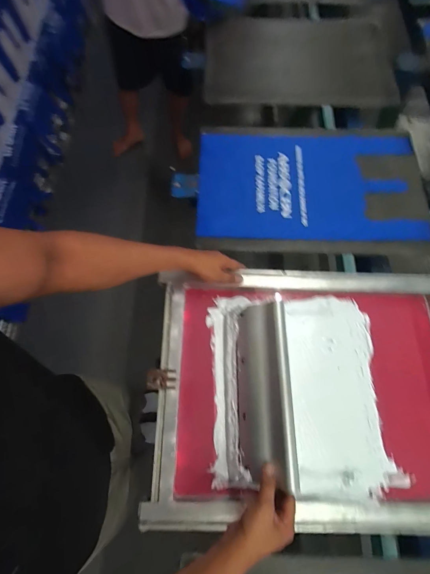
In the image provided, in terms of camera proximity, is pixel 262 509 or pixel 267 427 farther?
pixel 267 427

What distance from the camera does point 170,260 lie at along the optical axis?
0.511 m

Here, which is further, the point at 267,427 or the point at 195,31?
the point at 195,31

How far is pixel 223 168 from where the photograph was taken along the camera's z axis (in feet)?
2.511

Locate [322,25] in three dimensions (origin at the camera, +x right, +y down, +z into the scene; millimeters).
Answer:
(345, -841, 915)

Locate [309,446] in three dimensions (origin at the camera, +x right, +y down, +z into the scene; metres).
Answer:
(0.182, 0.310, 0.523)

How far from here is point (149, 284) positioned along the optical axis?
97.1 centimetres

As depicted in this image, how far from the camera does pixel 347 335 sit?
1.980 feet

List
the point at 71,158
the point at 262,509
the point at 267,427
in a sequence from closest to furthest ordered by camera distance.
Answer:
the point at 262,509, the point at 267,427, the point at 71,158

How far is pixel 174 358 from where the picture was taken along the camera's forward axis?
21.33 inches

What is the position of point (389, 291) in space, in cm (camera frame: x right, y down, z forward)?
(38.7, 1.4, 61.9)

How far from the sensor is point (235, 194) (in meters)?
0.760

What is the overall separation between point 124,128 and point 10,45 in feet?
2.158

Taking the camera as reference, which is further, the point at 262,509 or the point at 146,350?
the point at 146,350

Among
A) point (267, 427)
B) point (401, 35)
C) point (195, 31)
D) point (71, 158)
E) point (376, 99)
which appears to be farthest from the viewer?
point (71, 158)

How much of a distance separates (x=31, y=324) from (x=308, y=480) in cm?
85.9

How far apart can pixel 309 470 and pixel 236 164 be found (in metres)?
0.733

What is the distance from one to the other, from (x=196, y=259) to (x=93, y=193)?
1849 millimetres

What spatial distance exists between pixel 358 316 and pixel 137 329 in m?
0.698

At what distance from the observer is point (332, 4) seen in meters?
1.048

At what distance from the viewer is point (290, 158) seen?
2.561 feet

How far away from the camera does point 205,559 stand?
0.357m

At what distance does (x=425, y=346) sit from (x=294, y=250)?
35.1 centimetres
